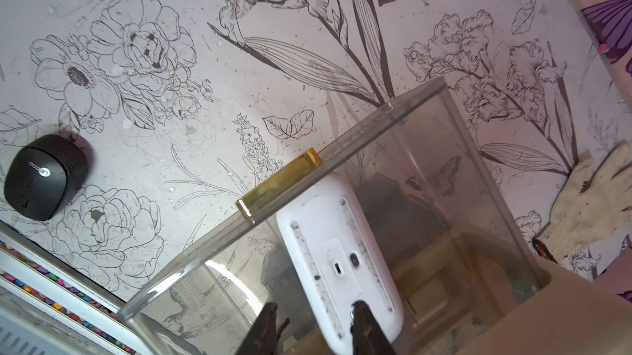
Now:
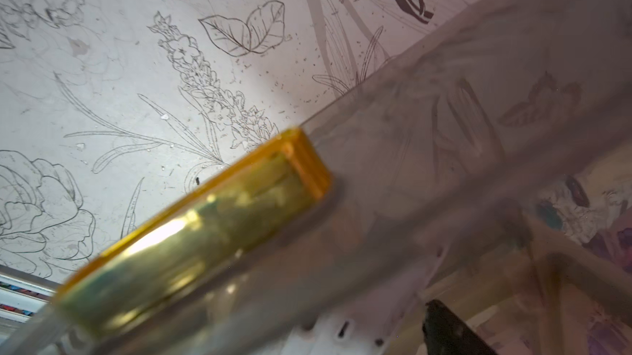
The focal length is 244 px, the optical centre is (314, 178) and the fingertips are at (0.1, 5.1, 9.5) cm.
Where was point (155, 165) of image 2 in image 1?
[216, 206]
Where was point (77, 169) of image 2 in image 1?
[164, 206]
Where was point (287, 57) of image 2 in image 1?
[313, 141]
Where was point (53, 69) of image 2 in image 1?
[171, 141]
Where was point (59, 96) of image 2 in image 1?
[169, 157]
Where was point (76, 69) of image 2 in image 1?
[184, 142]
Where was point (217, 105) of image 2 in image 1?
[264, 168]
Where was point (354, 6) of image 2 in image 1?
[356, 114]
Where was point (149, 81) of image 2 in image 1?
[225, 151]
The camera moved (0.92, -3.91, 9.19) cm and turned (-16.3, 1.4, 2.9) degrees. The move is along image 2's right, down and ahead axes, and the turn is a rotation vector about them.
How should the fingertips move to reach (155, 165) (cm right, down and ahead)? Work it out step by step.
Same point in image 1: (216, 206)
Lens distortion: small
With the camera's turn undone = (216, 206) rotated by (16.3, -1.4, -2.9) degrees = (208, 141)
Shift in x = 208 - 155 = 53 px
Pixels from centre = 208 - 314 = -106 px
Depth = (focal length * move right - pixels from centre * move ahead) / shift = (244 * 0.92 - (-106) * 9.19) / 53 = (224.48 - (-974.14)) / 53 = 1198.62 / 53 = 22.6 cm
Right of the camera = (x - centre x) * depth / focal length = (155 - 314) * 22.6 / 244 = -14.7 cm
Down from the camera = (y - centre y) * depth / focal length = (165 - 178) * 22.6 / 244 = -1.2 cm
Offset = (right, down, depth) - fingertips = (-14.7, -1.2, 22.6) - (0.1, 5.1, 9.5) = (-14.8, -6.3, 13.1) cm
Between the fingers? no
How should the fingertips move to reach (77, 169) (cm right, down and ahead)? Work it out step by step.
Same point in image 1: (164, 206)
Lens distortion: small
With the camera's turn undone = (164, 206) rotated by (16.3, -1.4, -2.9) degrees = (155, 144)
Shift in x = 155 - 77 = 78 px
Pixels from centre = 155 - 314 = -159 px
Depth = (focal length * move right - pixels from centre * move ahead) / shift = (244 * 0.92 - (-159) * 9.19) / 78 = (224.48 - (-1461.21)) / 78 = 1685.69 / 78 = 21.6 cm
Right of the camera ≈ -21.1 cm
Down from the camera ≈ -0.7 cm
Offset = (right, down, depth) - fingertips = (-21.1, -0.7, 21.6) - (0.1, 5.1, 9.5) = (-21.2, -5.8, 12.1) cm
Between the fingers? no
